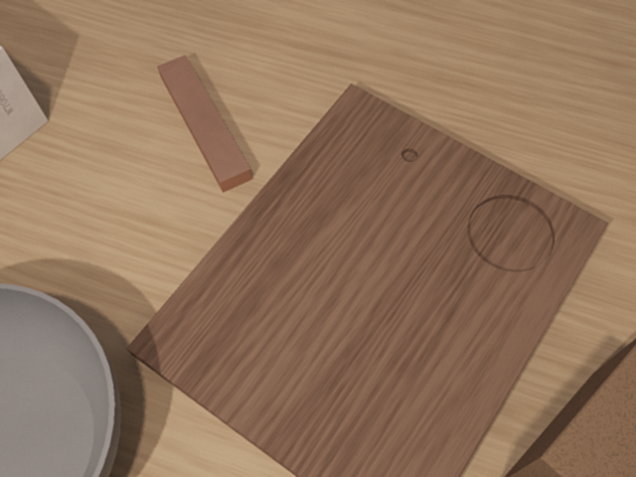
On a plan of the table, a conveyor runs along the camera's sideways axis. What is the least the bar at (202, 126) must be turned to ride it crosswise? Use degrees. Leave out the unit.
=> 25
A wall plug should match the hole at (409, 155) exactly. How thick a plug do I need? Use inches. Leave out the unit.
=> 0.4
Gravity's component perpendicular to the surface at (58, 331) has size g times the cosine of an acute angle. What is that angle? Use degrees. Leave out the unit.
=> 60
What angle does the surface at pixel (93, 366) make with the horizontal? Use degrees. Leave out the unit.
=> 57
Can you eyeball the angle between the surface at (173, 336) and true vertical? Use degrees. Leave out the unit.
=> 90
